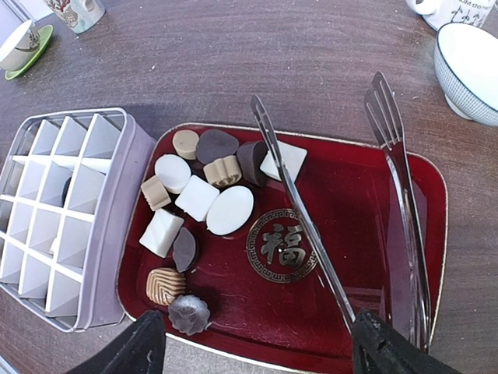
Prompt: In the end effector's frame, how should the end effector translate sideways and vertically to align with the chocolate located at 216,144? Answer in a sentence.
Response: To line the gripper up with the chocolate located at 216,144 in its own frame, it should move 30 millimetres left and 34 millimetres up.

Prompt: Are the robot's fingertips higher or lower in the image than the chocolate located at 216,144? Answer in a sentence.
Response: In the image, the robot's fingertips appear lower than the chocolate located at 216,144.

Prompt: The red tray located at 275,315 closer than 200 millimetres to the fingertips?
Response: Yes.

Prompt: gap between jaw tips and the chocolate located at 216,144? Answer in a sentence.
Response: The gap from the gripper tips to the chocolate located at 216,144 is around 145 millimetres.

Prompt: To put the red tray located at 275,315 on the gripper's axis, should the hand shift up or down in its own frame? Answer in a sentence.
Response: In the gripper frame, the vertical direction toward the red tray located at 275,315 is down.

